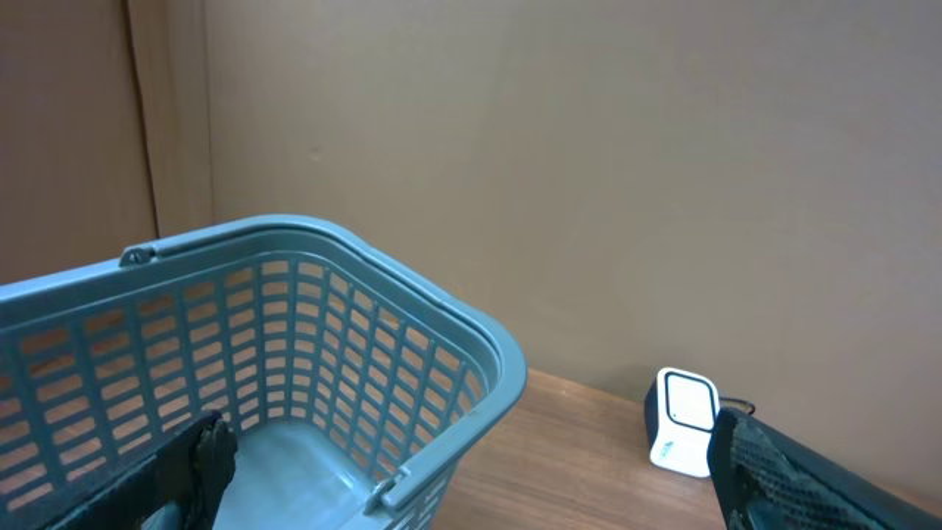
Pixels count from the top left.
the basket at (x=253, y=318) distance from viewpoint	0.472 m.
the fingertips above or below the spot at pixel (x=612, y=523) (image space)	Above.
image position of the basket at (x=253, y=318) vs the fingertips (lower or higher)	Higher.
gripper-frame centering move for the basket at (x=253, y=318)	Left by 0.216 m; down by 0.182 m.
